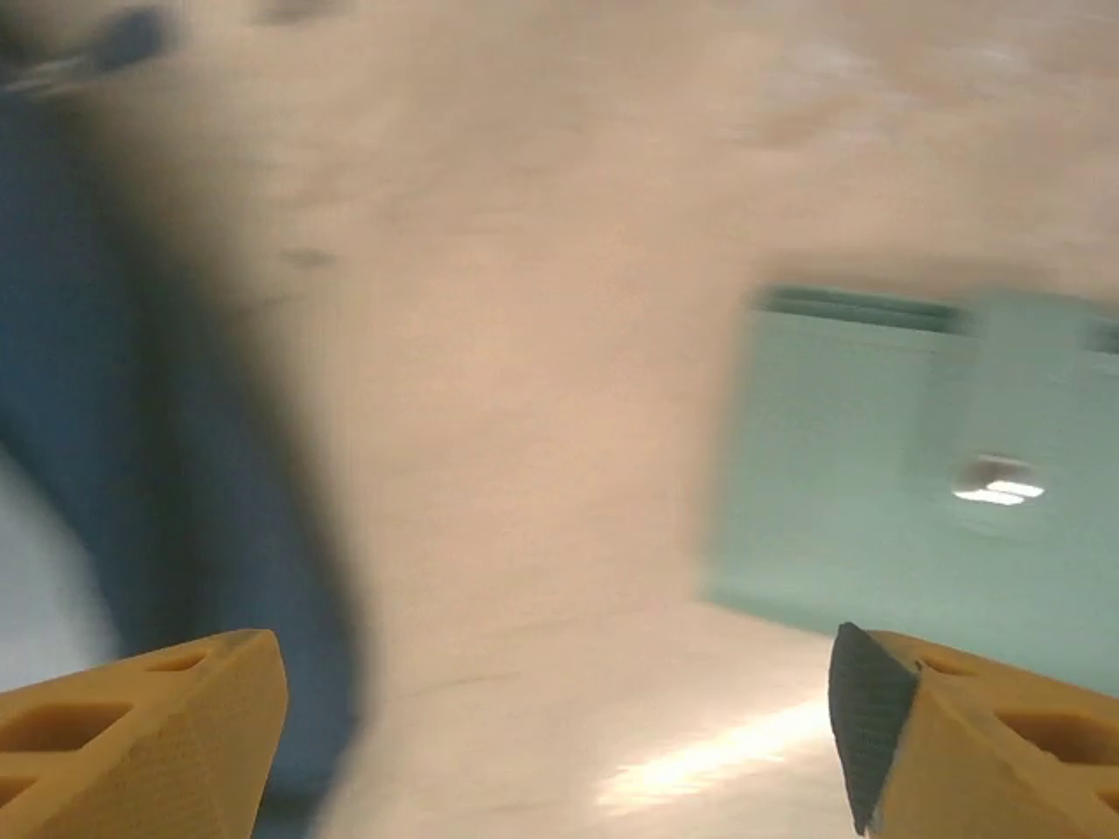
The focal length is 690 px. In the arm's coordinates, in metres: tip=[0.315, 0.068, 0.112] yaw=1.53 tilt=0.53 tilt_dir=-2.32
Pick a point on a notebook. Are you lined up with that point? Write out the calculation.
Notebook: pixel (910, 472)
Spot straight below the gripper: (708, 502)
Gap right in the picture ≈ 0.047 m
Gap up in the picture ≈ 0.012 m
Picture right, in the arm's axes = (cos(yaw), sin(yaw)) = (cos(1.53), sin(1.53)) = (0.041, 0.999)
Picture up, in the arm's axes = (-sin(yaw), cos(yaw)) = (-0.999, 0.041)
Move = gap right × picture right + gap up × picture up = 0.047 × (0.041, 0.999) + 0.012 × (-0.999, 0.041) = (-0.010, 0.047) m
Goal = tip + move = (0.315, 0.068) + (-0.010, 0.047) = (0.305, 0.115) m
Distance to move = √((-0.010)² + 0.047²) = 0.048 m
Lined up (within 0.02 m)? 0.048 ≥ 0.02, so no
